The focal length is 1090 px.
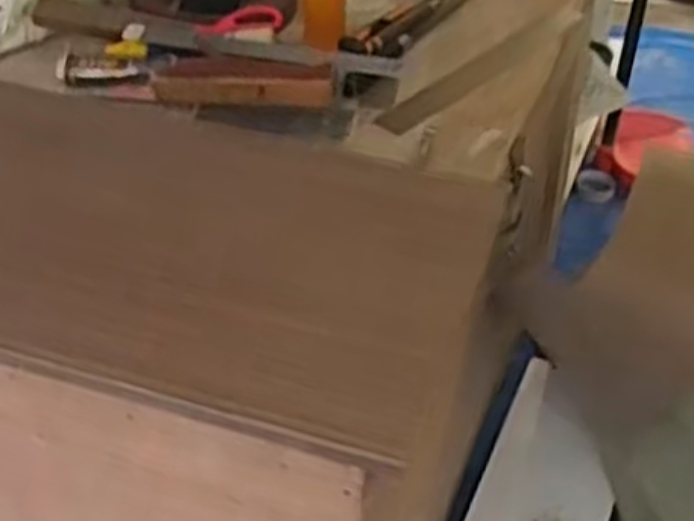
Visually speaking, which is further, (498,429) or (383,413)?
(498,429)

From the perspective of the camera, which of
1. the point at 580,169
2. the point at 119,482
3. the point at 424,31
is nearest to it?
the point at 119,482

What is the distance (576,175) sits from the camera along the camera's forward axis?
2249 millimetres

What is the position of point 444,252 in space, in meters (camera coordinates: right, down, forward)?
(0.086, -0.007, 0.965)

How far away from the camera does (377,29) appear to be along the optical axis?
1283 millimetres

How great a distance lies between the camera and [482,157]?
44.50 inches

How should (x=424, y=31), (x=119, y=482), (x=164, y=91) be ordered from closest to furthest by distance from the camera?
1. (x=119, y=482)
2. (x=164, y=91)
3. (x=424, y=31)

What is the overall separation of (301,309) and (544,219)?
0.79 meters

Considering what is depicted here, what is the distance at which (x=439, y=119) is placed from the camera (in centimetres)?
117.8

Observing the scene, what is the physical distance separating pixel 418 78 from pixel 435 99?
3.6 cm

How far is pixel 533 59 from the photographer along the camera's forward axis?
4.176 feet

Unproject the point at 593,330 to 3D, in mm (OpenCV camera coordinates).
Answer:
(296, 84, 1319)

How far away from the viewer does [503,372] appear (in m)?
1.64

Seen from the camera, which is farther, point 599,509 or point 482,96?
point 599,509

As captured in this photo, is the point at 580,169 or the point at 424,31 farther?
the point at 580,169

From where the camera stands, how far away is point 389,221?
96.3 cm

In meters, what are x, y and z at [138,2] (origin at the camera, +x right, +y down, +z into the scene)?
(-0.260, -0.323, 1.342)

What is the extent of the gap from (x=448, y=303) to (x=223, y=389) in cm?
21.2

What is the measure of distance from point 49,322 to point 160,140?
195mm

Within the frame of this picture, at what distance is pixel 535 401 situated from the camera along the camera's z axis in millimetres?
1605

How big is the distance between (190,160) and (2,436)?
0.34 metres

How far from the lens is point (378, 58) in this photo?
125.2 cm

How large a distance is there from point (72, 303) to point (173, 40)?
0.41 meters
